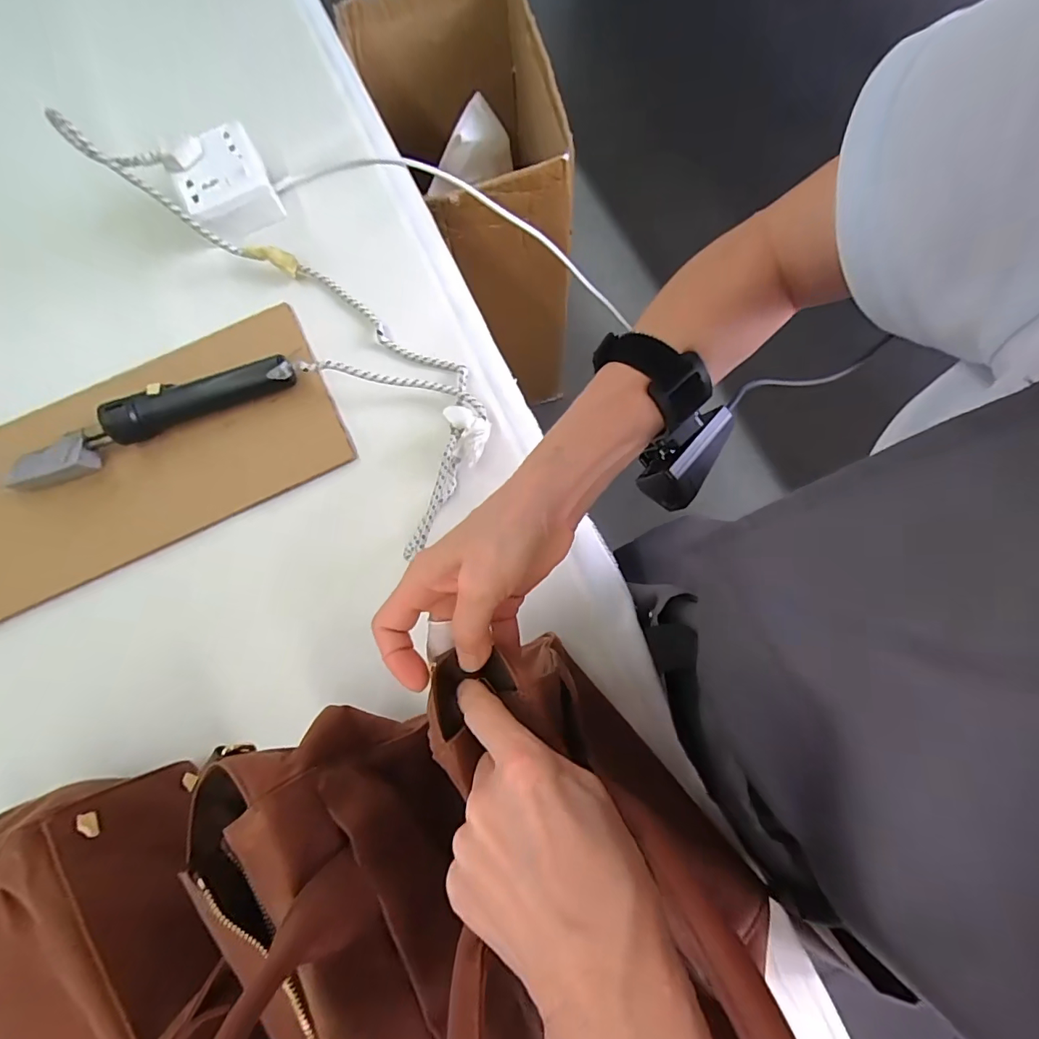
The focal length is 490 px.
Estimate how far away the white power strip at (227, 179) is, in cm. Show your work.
Edge pixels: (199, 134), (246, 234)
Actual size across the line of sight: about 11.3 cm
Size in the image = sqrt((246 - 199)^2 + (234 - 134)^2) = 110 px
Depth = focal length * actual size / size in the image = 490 * 11.3 / 110 = 50.3 cm
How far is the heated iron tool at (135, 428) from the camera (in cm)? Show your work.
Edge pixels: (7, 484), (290, 361)
Actual size across the line of sight: about 28.0 cm
Size in the image = sqrt((290 - 7)^2 + (484 - 361)^2) = 309 px
Depth = focal length * actual size / size in the image = 490 * 28.0 / 309 = 44.4 cm
